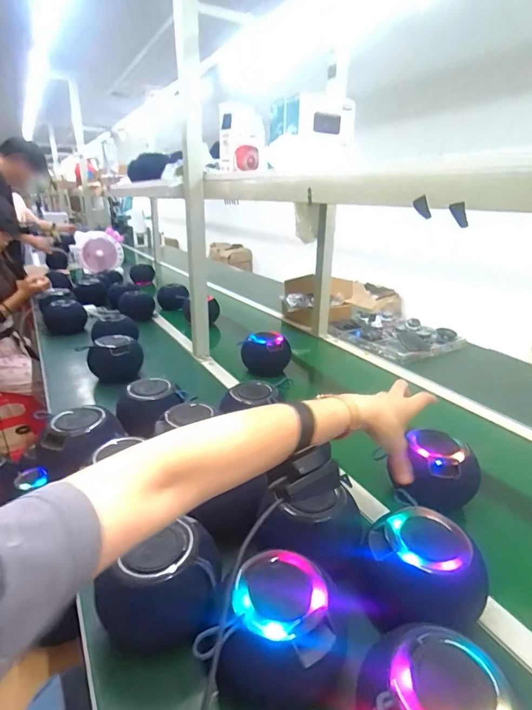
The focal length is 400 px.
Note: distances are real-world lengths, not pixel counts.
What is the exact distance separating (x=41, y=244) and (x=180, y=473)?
258.3 centimetres

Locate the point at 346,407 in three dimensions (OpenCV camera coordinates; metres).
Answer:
(0.088, 0.057, 0.434)

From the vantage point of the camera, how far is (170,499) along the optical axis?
1.053 feet

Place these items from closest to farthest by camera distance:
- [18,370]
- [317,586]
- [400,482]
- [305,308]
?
[317,586] → [400,482] → [305,308] → [18,370]

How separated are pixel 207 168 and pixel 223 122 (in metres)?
0.12

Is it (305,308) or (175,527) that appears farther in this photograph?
(305,308)

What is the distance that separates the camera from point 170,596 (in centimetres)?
43.4

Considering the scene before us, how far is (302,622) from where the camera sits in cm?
35.8

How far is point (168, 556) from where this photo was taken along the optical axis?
416 mm

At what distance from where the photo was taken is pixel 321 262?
1.33m

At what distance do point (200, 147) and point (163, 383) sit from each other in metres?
0.64

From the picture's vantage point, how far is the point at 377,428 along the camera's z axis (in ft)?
1.50

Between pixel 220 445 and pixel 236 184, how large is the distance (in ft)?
2.87

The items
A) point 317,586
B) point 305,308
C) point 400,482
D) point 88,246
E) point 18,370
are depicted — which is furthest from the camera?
point 88,246

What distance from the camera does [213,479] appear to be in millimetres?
344

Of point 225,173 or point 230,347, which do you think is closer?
point 225,173

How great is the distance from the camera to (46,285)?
163.0cm

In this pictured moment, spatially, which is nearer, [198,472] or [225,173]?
[198,472]

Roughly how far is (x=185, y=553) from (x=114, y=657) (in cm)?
13.4

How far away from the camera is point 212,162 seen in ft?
3.56

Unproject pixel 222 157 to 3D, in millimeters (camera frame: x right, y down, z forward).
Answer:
(-113, -511, 1029)

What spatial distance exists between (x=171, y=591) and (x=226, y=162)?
95.9cm

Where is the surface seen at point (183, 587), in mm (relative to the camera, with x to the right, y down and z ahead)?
(-91, 255, 437)
